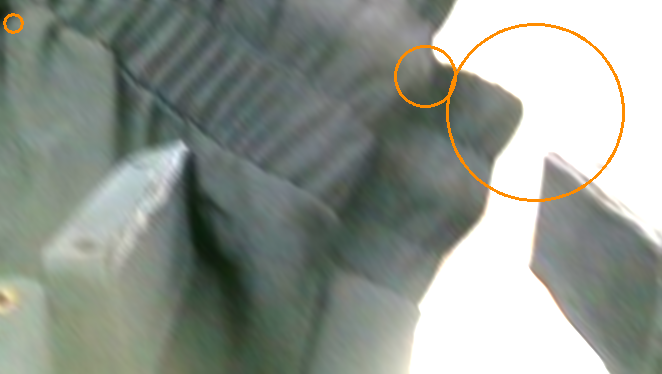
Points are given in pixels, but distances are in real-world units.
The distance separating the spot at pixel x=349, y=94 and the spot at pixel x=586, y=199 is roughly 5 centimetres.
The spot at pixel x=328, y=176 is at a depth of 11 centimetres.
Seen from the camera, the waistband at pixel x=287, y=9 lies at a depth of 12 centimetres.
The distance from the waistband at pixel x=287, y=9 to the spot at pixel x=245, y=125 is 3 centimetres.
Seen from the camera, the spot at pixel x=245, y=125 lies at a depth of 12 centimetres.
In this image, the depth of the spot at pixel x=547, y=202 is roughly 10 centimetres.
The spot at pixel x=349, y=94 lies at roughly 11 centimetres from the camera.
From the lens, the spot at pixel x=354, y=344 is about 10 centimetres away.
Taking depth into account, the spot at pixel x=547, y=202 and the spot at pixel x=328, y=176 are 4 centimetres apart.
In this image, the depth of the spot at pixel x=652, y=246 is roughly 8 centimetres.
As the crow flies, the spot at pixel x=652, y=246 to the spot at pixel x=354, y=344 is 5 centimetres.
